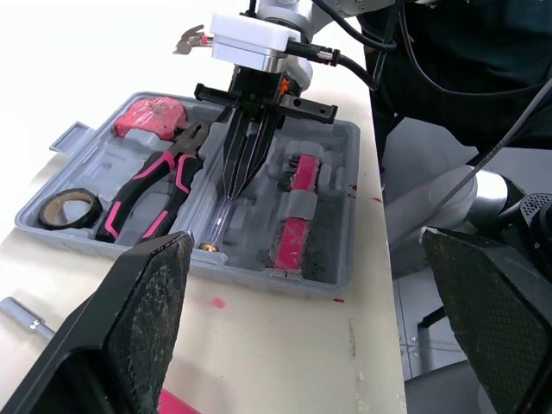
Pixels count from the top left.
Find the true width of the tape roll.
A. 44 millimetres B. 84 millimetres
A. 44 millimetres

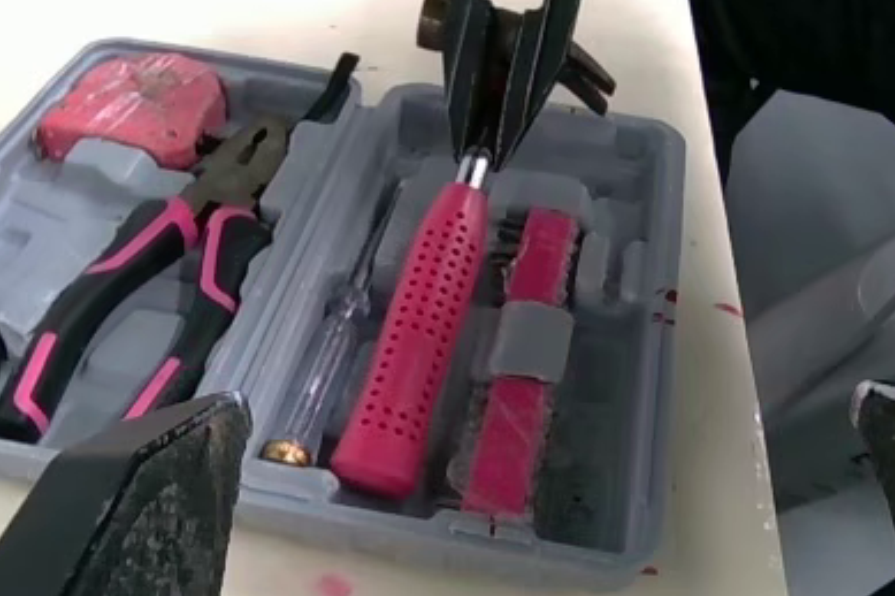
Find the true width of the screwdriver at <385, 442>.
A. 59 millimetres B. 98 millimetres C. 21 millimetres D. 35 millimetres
C. 21 millimetres

